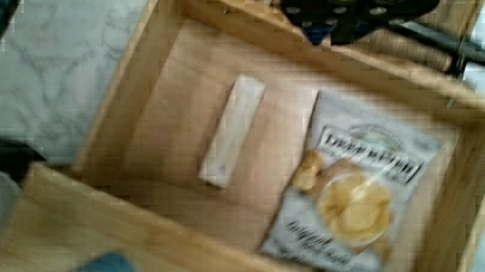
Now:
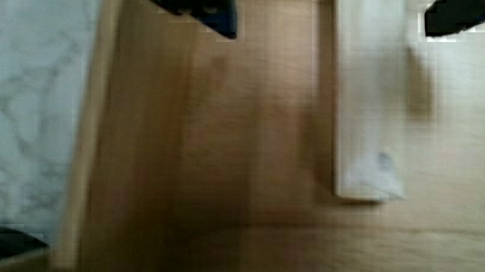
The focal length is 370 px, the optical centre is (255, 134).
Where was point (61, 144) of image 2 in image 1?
[69, 106]
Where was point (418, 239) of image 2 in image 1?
[233, 207]
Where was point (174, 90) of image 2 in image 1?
[139, 105]
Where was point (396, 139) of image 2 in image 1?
[230, 160]
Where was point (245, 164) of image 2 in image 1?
[164, 150]
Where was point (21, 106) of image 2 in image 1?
[50, 76]
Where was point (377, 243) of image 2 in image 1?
[214, 204]
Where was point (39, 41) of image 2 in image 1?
[70, 42]
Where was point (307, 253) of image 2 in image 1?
[181, 200]
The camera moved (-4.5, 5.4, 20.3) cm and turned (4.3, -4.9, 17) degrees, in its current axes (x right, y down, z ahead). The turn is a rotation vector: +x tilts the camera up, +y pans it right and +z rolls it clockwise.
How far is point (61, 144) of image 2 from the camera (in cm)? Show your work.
In image 1: (69, 106)
Lens distortion: small
Without the rotation = (69, 106) rotated by (-4.3, 4.9, -17) degrees = (110, 183)
Disparity in x = 110 - 61 = 49 px
Pixels from centre = 110 - 255 = -145 px
Depth = (focal length * move right - pixels from centre * move ahead) / disparity = (370 * (-4.5) - (-145) * 20.3) / 49 = (-1665 - (-2943.5)) / 49 = 1278.5 / 49 = 26.1 cm
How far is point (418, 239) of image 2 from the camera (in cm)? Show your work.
In image 1: (233, 207)
Lens distortion: small
Without the rotation = (233, 207) rotated by (-4.3, 4.9, -17) degrees = (291, 235)
Disparity in x = 291 - 418 = -127 px
Pixels from centre = 291 - 255 = 36 px
Depth = (focal length * move right - pixels from centre * move ahead) / disparity = (370 * (-4.5) - 36 * 20.3) / (-127) = (-1665 - 730.8) / (-127) = -2395.8 / (-127) = 18.9 cm
